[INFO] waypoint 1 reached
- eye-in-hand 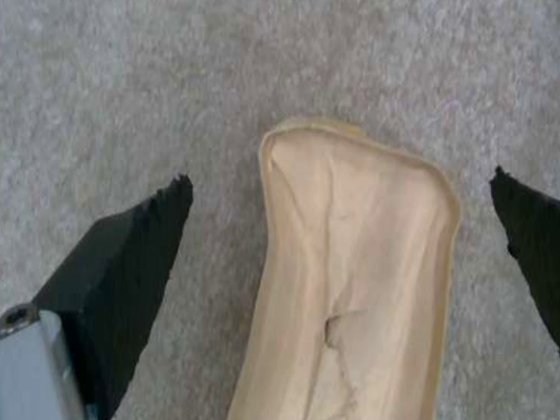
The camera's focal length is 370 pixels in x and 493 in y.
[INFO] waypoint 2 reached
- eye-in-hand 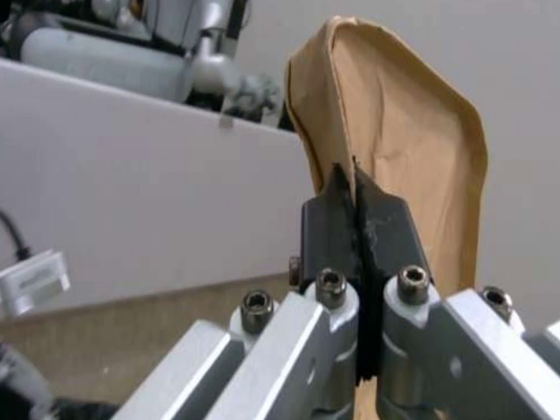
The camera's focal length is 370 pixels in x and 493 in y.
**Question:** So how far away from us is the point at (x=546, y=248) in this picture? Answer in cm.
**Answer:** 117.7 centimeters

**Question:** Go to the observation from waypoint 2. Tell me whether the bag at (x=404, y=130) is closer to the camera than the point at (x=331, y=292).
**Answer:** no

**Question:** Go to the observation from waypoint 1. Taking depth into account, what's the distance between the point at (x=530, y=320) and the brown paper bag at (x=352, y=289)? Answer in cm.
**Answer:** 19.6 centimeters

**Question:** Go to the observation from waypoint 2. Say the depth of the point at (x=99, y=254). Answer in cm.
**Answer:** 89.4 centimeters

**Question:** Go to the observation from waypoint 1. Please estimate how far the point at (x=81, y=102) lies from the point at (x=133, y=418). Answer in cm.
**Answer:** 12.0 centimeters

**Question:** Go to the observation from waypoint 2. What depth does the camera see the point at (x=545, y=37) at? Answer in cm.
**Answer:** 117.3 centimeters

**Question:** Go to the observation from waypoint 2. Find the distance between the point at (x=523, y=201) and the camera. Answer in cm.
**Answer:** 122.8 centimeters

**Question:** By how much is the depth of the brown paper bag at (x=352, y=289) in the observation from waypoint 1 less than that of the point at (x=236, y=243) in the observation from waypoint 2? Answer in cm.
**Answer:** 103.0 centimeters

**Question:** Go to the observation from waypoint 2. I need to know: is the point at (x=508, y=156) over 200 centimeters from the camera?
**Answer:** no

